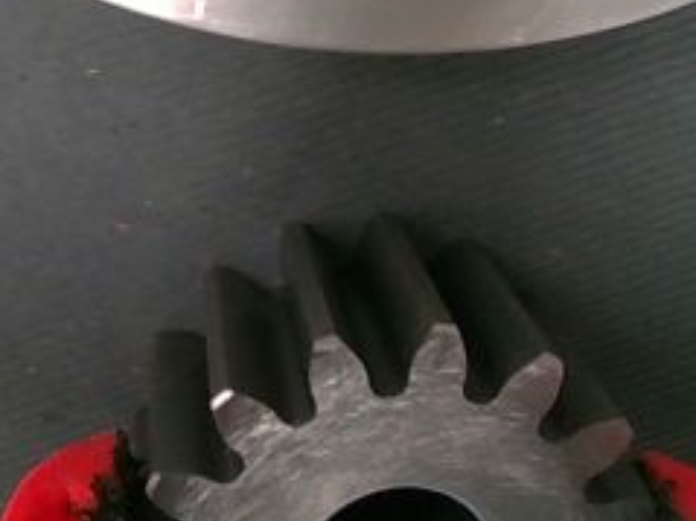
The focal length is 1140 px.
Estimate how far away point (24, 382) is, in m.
0.108
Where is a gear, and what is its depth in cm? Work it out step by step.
Pixel: (380, 464)
Edges: (149, 496), (601, 496)
Apparent size = 601 - 149 = 452 px
Actual size ≈ 3.5 cm
Distance from the camera = focal length × actual size / apparent size = 1140 × 3.5 / 452 = 8.8 cm
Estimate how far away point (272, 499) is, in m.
0.083
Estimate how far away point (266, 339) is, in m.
0.093
